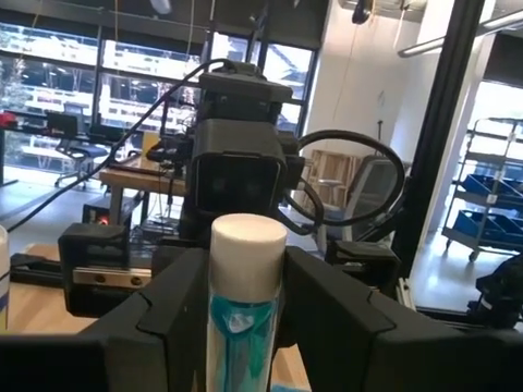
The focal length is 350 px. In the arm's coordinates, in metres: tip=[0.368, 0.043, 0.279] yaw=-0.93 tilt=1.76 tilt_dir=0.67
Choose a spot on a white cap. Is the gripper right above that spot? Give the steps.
White cap: pixel (248, 235)
Going straight down, the gripper lands at: (246, 260)
Offset right in the picture ~ -0.001 m
Offset up in the picture ~ -0.008 m, ignoring height (the point only appears above the landing spot because of the viewpoint)
Picture right, in the arm's axes = (cos(yaw), sin(yaw)) = (cos(-0.93), sin(-0.93)) = (0.598, -0.802)
Picture up, in the arm's axes = (-sin(yaw), cos(yaw)) = (0.802, 0.598)
Move = offset right * picture right + offset up * picture up = -0.001 * (0.598, -0.802) + (-0.008) * (0.802, 0.598) = (-0.007, -0.004) m
Target = tip + move = (0.368, 0.043) + (-0.007, -0.004) = (0.361, 0.039) m
Distance to move = sqrt((-0.007)**2 + (-0.004)**2) = 0.008 m
Lined up (within 0.02 m)? 0.008 < 0.02, so yes
